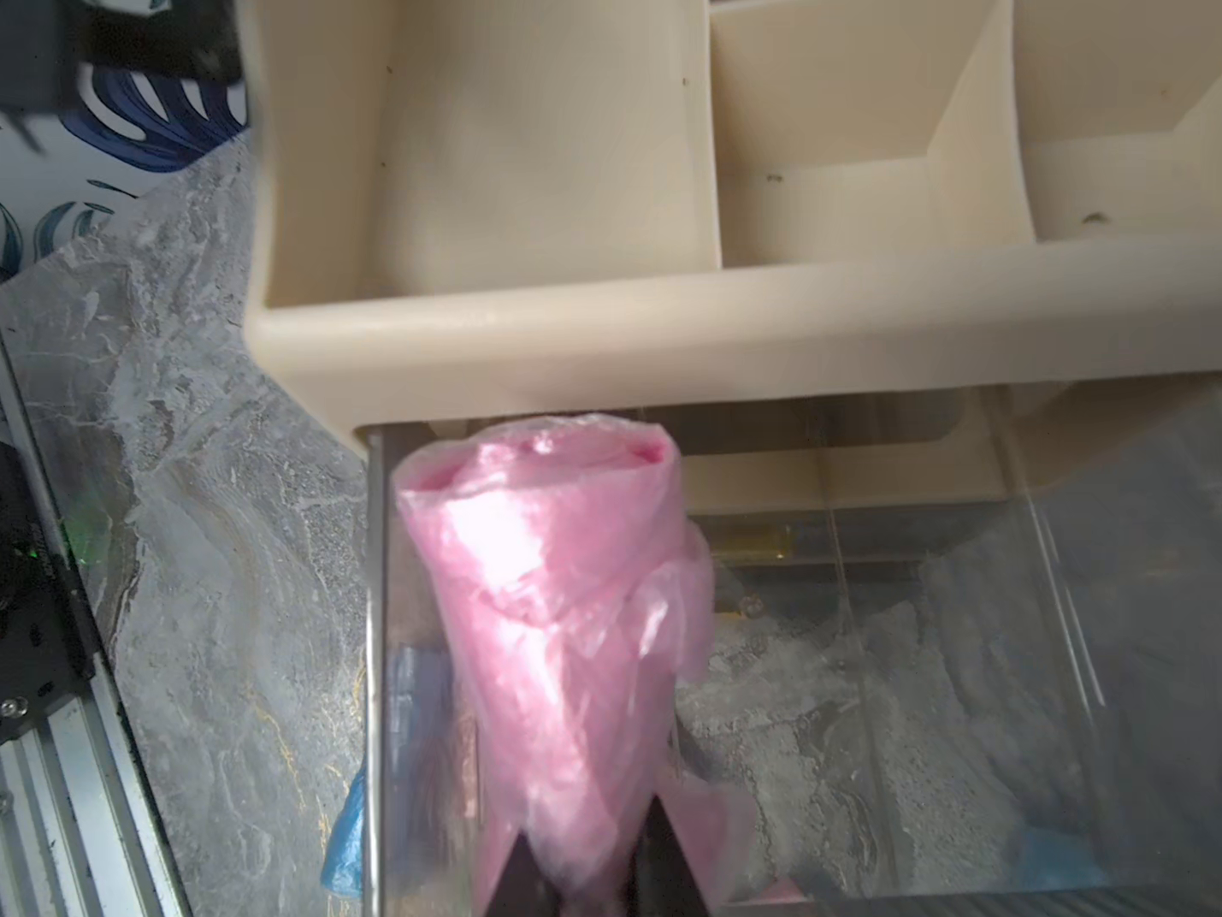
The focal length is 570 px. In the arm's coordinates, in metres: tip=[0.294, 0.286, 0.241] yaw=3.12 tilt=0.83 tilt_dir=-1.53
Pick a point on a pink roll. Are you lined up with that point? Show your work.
Pink roll: at (561, 620)
Going straight down, the gripper lands at: (604, 828)
Error right in the picture ≈ -0.005 m
Error up in the picture ≈ 0.026 m
Picture right, in the arm's axes = (cos(yaw), sin(yaw)) = (cos(3.12), sin(3.12)) = (-1.000, 0.022)
Picture up, in the arm's axes = (-sin(yaw), cos(yaw)) = (-0.022, -1.000)
Move = error right · picture right + error up · picture up = -0.005 · (-1.000, 0.022) + 0.026 · (-0.022, -1.000) = (0.004, -0.026) m
Target = tip + move = (0.294, 0.286) + (0.004, -0.026) = (0.298, 0.260) m
Length of the move = √(0.004² + (-0.026)²) = 0.026 m
Lined up (within 0.02 m)? 0.026 ≥ 0.02, so no
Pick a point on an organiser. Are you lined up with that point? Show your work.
Organiser: at (693, 334)
Going straight down, the gripper lands at: (604, 828)
Error right in the picture ≈ 0.016 m
Error up in the picture ≈ 0.076 m
Picture right, in the arm's axes = (cos(yaw), sin(yaw)) = (cos(3.12), sin(3.12)) = (-1.000, 0.022)
Picture up, in the arm's axes = (-sin(yaw), cos(yaw)) = (-0.022, -1.000)
Move = error right · picture right + error up · picture up = 0.016 · (-1.000, 0.022) + 0.076 · (-0.022, -1.000) = (-0.018, -0.076) m
Target = tip + move = (0.294, 0.286) + (-0.018, -0.076) = (0.276, 0.210) m
Length of the move = √((-0.018)² + (-0.076)²) = 0.078 m
Lined up (within 0.02 m)? 0.078 ≥ 0.02, so no
